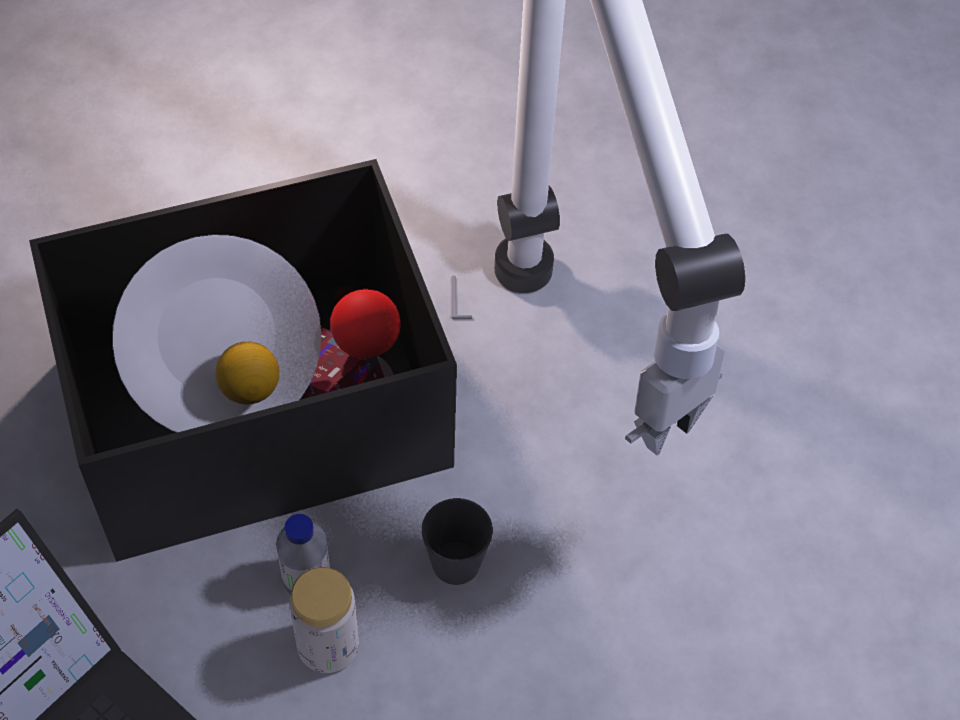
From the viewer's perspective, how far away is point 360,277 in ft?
6.276

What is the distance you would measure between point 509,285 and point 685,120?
1.273 ft

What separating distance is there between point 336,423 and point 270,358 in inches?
4.06

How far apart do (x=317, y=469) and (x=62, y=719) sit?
14.74 inches

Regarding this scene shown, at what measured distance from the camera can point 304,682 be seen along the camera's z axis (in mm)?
1626

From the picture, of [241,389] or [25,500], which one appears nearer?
[241,389]

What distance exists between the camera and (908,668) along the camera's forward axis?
5.427 ft

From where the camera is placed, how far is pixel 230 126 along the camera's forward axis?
2063 millimetres

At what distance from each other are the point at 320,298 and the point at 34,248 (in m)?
0.379

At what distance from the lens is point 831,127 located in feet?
6.867

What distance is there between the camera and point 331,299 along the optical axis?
1.903m

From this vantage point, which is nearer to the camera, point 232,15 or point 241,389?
point 241,389

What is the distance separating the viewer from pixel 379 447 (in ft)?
5.519

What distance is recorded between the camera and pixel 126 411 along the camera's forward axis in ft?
5.917

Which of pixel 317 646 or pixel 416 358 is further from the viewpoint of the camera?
pixel 416 358

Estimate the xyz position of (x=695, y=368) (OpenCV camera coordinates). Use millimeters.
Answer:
(199, 8, 1392)

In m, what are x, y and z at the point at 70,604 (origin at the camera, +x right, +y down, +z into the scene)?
(-0.426, 0.254, 1.569)
